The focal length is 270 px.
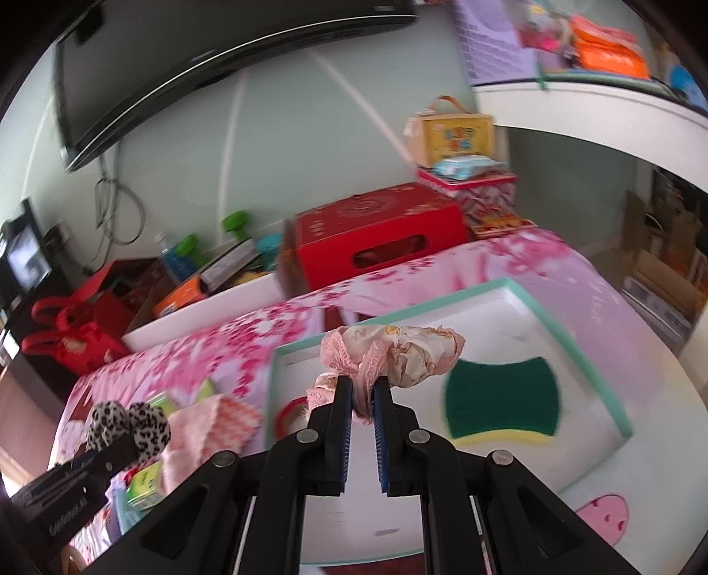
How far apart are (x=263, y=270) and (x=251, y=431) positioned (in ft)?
1.320

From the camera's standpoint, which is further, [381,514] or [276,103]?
[276,103]

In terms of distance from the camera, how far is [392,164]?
0.653 meters

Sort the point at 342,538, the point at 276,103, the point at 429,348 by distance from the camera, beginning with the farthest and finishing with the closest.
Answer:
the point at 276,103, the point at 342,538, the point at 429,348

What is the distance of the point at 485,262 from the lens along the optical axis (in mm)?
368

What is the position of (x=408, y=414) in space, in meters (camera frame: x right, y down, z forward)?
(0.018, 0.036, 0.091)

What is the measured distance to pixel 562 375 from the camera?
0.203 metres

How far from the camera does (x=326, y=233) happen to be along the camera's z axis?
0.503 meters

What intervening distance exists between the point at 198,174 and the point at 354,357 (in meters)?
0.714

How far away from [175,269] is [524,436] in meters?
0.825

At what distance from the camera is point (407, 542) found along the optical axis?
14.3cm

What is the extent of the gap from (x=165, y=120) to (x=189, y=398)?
69.1 centimetres

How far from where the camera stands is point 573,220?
847 millimetres

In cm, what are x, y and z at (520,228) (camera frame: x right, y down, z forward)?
(36.3, -18.9, 51.4)

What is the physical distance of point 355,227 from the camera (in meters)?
0.491

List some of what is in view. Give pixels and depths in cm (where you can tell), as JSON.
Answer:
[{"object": "crumpled pink lace-trimmed cloth", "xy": [398, 358]}, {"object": "pink checked cloth", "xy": [213, 420], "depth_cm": 23.9}, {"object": "green-and-yellow scouring sponge", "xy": [502, 398], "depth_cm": 18.3}]

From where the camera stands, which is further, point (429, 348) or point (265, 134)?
point (265, 134)

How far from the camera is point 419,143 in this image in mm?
556
